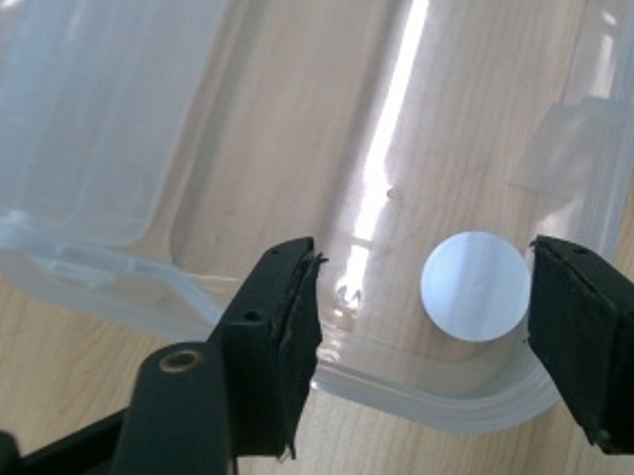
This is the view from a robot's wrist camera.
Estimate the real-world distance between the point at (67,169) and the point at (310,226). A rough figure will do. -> Around 0.14 m.
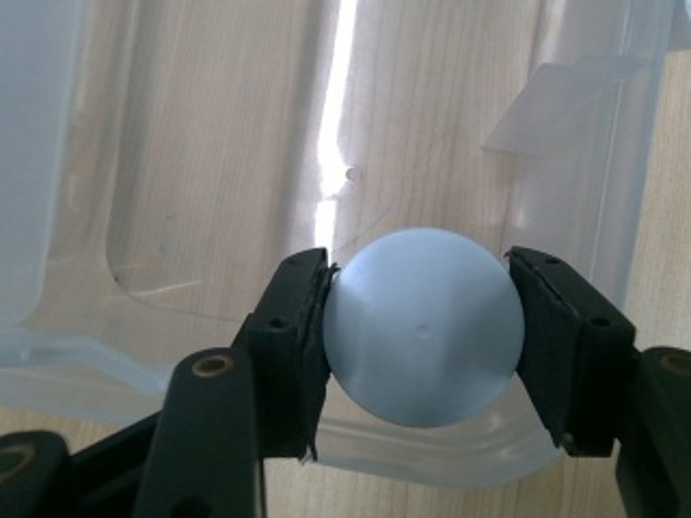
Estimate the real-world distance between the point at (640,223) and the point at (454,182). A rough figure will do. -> Around 0.08 m.
